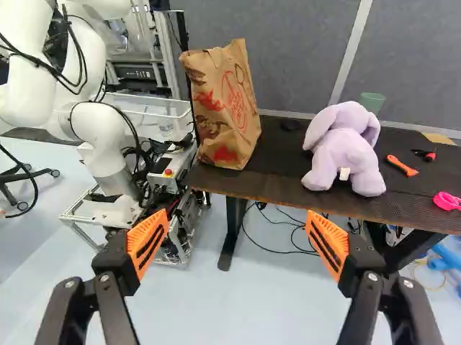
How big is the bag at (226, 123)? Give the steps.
Actual size: about 32.3 cm
Edges: (211, 48), (235, 168)
Size in the image = sqrt((235 - 211)^2 + (168 - 48)^2) = 122 px
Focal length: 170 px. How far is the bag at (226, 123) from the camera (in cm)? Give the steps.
Depth = focal length * actual size / size in the image = 170 * 32.3 / 122 = 45.0 cm
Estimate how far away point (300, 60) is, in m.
0.847
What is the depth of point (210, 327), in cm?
74.5
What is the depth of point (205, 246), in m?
1.023
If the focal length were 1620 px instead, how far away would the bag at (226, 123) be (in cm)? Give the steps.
Depth = focal length * actual size / size in the image = 1620 * 32.3 / 122 = 428.9 cm
